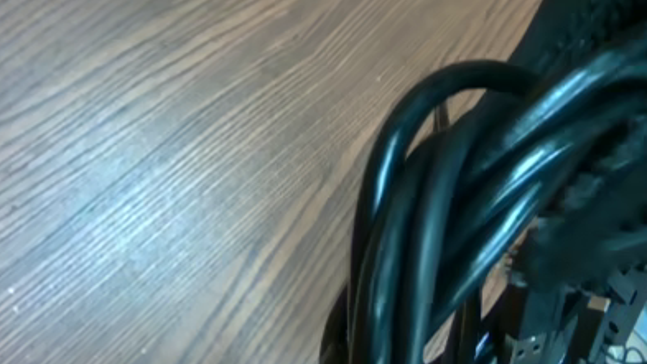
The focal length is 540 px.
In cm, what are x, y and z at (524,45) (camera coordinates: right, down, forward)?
(4.6, -3.1, 11.7)

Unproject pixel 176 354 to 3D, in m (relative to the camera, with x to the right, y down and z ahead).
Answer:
(-0.088, 0.105, 0.338)

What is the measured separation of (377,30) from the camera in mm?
445

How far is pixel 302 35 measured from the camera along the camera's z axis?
42.2 cm

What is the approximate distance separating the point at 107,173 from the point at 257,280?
116 millimetres

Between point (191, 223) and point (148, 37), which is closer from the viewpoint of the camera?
point (191, 223)

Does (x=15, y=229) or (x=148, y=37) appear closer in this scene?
(x=15, y=229)

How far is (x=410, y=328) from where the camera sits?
68 mm

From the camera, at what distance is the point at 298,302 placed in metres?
0.368

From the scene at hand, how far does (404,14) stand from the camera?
1.503 ft

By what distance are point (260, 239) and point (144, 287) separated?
0.078 meters

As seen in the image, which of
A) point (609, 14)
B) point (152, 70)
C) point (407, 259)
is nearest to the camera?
point (407, 259)

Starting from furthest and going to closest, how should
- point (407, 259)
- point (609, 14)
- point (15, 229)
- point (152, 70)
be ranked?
point (152, 70) → point (15, 229) → point (609, 14) → point (407, 259)

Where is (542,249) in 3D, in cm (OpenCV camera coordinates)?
(4.4, 1.4, 10.4)

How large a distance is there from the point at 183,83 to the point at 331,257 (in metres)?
0.160

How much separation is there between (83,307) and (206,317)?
0.070 meters

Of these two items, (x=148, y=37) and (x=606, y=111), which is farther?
(x=148, y=37)

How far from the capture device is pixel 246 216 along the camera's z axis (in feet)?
1.220

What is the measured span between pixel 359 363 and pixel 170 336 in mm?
296

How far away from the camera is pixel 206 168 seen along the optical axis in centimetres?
37.3

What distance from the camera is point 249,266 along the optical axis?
364 millimetres

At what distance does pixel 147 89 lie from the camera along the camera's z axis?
14.73 inches

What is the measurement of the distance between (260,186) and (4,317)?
165 millimetres
